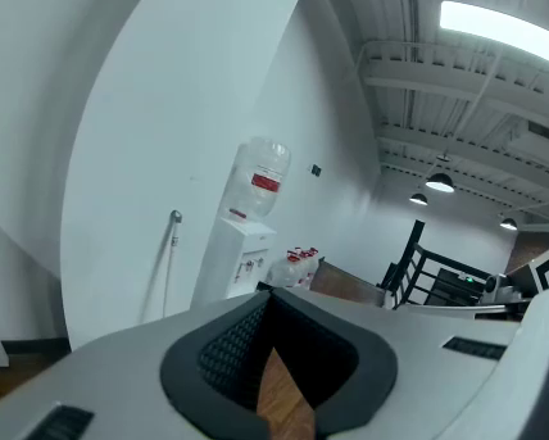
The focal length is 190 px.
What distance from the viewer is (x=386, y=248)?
5639 mm

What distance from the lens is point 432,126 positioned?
3028mm

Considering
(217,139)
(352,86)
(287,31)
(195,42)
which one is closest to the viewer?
(195,42)

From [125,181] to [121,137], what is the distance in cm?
11.8

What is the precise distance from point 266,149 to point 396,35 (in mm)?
2259

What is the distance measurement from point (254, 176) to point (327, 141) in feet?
4.60

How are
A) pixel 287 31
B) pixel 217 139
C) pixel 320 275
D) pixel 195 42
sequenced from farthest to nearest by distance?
pixel 320 275
pixel 287 31
pixel 217 139
pixel 195 42

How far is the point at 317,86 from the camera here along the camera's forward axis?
4.693 ft

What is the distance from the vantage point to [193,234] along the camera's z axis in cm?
71.0

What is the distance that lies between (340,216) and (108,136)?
11.198ft

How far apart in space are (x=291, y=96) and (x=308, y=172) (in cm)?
77.9

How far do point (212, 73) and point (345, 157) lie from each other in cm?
252.0

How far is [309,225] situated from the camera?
2.35m

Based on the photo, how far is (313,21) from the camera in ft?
3.41

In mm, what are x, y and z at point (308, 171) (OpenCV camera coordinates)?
(334, -474, 1830)

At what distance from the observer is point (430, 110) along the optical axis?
8.516 ft

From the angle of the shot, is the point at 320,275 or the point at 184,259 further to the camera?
the point at 320,275

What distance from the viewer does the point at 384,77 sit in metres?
1.90

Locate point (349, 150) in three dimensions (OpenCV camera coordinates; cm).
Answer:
(113.6, -102.5, 267.1)

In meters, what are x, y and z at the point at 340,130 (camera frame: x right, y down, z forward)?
(0.821, -1.094, 2.145)

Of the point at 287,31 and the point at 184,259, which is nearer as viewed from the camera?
the point at 184,259

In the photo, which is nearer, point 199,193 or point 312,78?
point 199,193

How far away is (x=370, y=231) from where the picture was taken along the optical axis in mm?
5964
